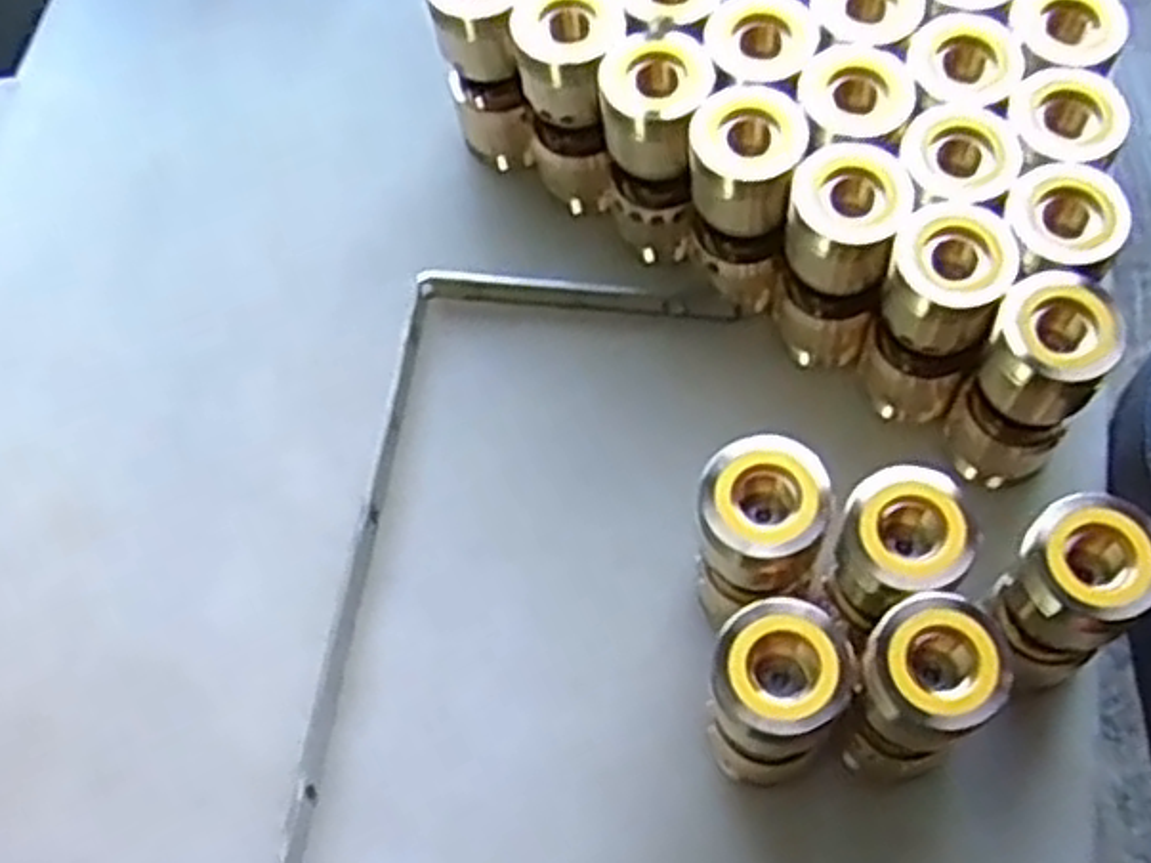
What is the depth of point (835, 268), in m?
0.421
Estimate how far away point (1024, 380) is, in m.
0.403
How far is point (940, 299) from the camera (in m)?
0.412
